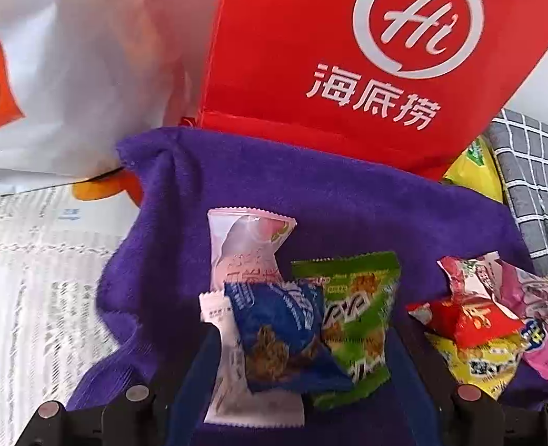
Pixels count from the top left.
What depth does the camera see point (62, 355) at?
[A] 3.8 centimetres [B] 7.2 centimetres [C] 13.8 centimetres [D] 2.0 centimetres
[C]

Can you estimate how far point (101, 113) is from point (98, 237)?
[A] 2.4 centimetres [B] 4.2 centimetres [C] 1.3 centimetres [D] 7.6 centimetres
[D]

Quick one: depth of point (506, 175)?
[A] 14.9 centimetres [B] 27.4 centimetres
[B]

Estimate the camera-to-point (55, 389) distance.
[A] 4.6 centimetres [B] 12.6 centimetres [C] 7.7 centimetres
[B]

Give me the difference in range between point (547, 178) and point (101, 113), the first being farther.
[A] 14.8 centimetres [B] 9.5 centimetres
[A]

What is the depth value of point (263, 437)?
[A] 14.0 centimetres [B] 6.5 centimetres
[A]

